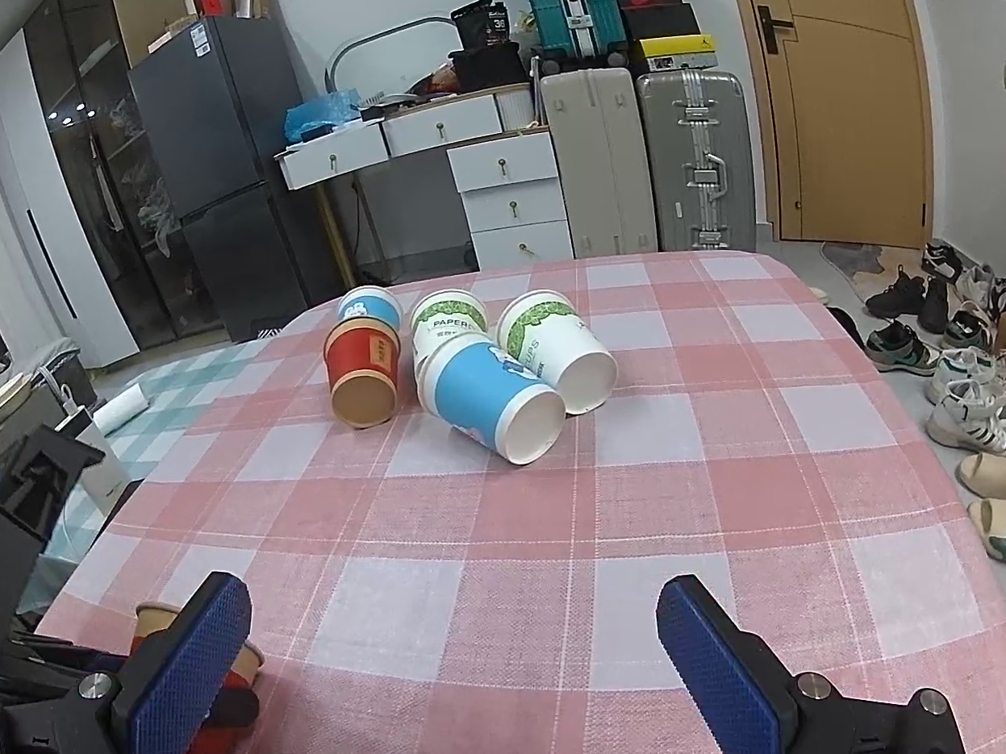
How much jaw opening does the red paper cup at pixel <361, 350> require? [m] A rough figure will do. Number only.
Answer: 0.06
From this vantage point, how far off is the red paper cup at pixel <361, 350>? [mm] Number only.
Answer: 408
